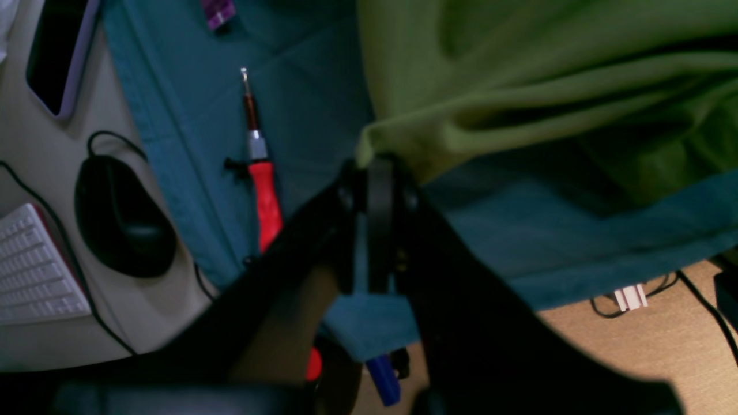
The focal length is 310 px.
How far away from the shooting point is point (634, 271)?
0.554 feet

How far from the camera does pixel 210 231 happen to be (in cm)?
23.1

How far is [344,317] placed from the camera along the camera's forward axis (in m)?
0.209

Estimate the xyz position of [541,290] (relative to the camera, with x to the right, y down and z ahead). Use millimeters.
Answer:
(98, 47, 185)

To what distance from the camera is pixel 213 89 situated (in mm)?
216

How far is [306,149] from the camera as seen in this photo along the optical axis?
0.206 metres

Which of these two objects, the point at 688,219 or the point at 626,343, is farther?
the point at 626,343

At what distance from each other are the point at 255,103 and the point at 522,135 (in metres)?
0.165

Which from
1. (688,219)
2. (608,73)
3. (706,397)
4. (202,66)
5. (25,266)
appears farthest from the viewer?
(706,397)

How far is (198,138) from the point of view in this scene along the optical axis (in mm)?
228

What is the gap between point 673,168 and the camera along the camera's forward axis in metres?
0.140

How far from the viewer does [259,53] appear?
200 mm

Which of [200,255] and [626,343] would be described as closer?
[200,255]

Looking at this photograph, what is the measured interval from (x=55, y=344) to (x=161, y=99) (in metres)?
0.381

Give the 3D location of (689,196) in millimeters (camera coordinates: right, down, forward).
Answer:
(155, -7, 152)

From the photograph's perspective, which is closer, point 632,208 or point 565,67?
point 565,67

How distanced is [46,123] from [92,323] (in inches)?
8.45

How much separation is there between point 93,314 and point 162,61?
286 millimetres

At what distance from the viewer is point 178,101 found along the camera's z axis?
0.744 feet

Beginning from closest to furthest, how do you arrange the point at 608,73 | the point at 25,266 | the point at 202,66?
the point at 608,73 < the point at 202,66 < the point at 25,266

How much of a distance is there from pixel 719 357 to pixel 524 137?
1.201 meters

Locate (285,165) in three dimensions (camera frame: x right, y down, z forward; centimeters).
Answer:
(-6.1, -3.1, 21.3)

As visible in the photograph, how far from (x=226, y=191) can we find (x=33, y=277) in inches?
10.89
